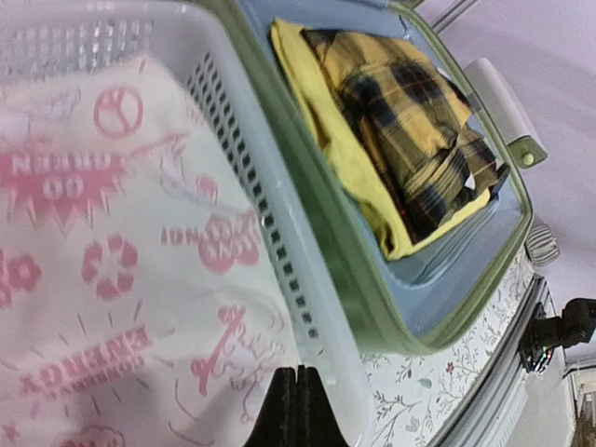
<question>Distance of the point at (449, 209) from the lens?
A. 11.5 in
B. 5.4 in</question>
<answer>A</answer>
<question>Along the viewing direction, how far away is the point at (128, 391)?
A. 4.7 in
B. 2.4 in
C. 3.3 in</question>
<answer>A</answer>
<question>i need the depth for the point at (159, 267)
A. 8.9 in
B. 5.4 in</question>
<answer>B</answer>
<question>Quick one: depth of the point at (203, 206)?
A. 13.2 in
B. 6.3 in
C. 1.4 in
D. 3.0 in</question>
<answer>B</answer>
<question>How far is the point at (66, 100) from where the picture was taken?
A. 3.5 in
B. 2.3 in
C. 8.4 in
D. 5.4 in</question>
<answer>D</answer>
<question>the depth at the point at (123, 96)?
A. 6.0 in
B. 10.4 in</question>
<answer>A</answer>
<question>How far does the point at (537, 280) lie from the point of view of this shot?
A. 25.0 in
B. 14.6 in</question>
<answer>A</answer>
